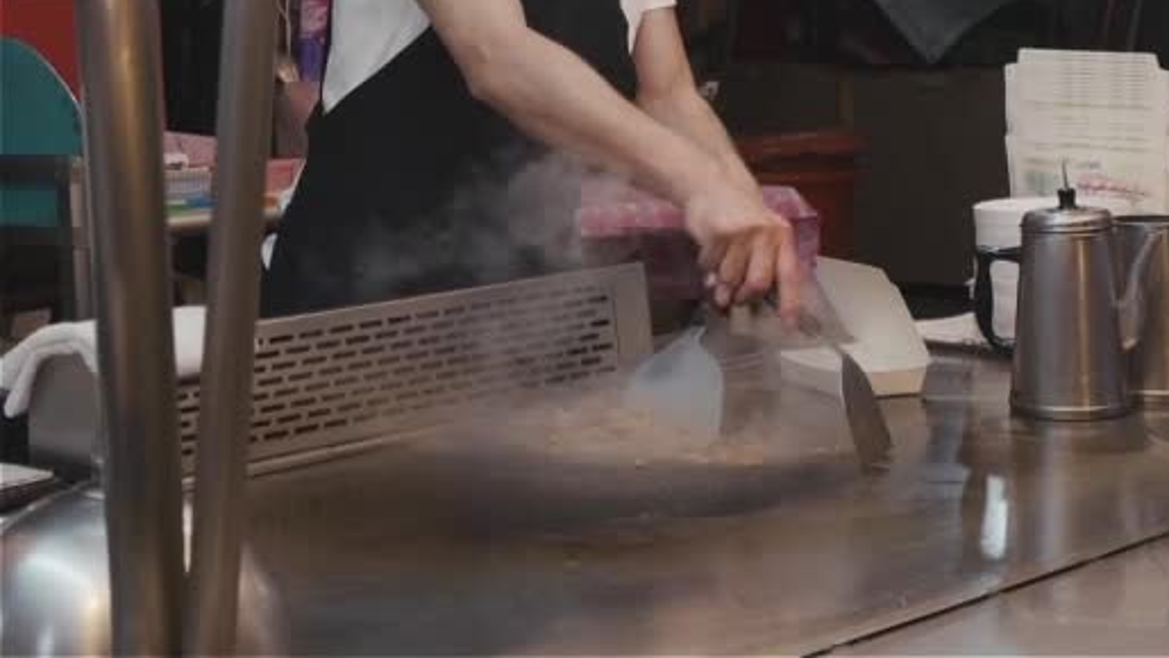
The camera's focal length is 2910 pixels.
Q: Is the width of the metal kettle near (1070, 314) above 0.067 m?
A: Yes.
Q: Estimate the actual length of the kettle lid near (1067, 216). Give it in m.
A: Roughly 0.08 m.
